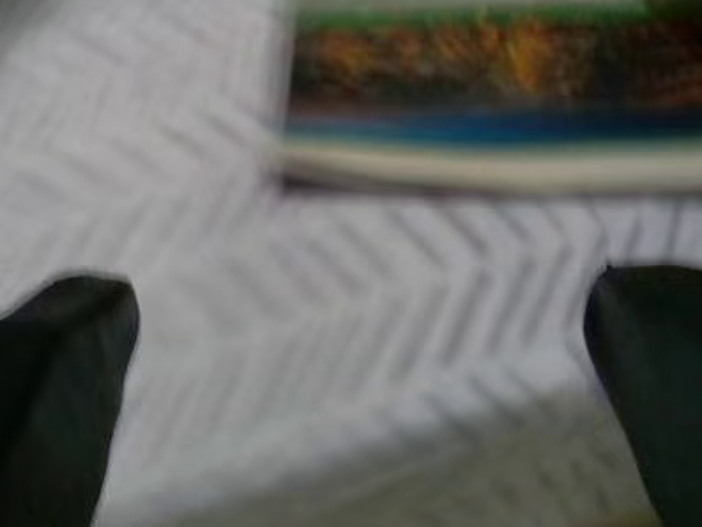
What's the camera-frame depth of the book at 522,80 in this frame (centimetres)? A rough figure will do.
About 31 centimetres.
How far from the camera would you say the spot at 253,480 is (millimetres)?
The camera is 242 millimetres from the spot at 253,480.
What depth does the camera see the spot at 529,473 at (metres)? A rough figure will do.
I'd say 0.26 metres.
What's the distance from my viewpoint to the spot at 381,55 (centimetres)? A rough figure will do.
32 centimetres, roughly.
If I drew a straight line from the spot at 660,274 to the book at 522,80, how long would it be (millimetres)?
The distance is about 238 millimetres.
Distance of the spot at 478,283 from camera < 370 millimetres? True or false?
true
